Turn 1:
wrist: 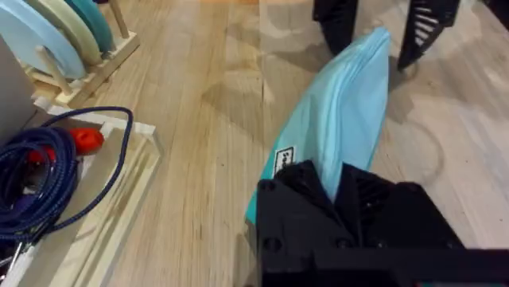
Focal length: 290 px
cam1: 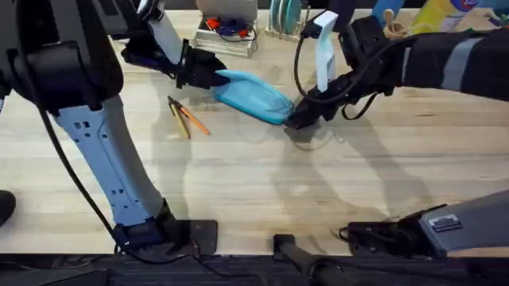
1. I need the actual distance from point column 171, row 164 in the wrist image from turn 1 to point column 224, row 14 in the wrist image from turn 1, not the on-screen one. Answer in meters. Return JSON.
{"value_m": 0.258}
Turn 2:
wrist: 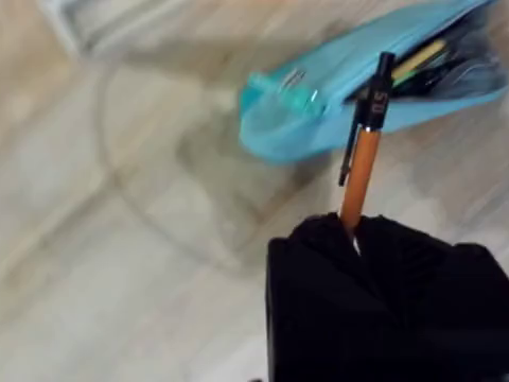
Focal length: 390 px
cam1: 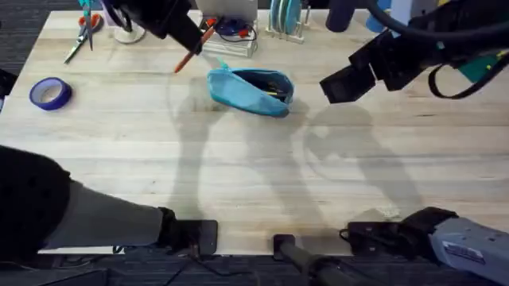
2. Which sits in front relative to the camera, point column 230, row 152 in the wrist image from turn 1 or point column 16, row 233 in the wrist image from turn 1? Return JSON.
{"value": "point column 16, row 233 in the wrist image from turn 1"}
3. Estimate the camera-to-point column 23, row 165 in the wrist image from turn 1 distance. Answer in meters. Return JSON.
{"value_m": 0.230}
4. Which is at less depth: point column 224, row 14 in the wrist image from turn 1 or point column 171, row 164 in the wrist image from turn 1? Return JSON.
{"value": "point column 171, row 164 in the wrist image from turn 1"}
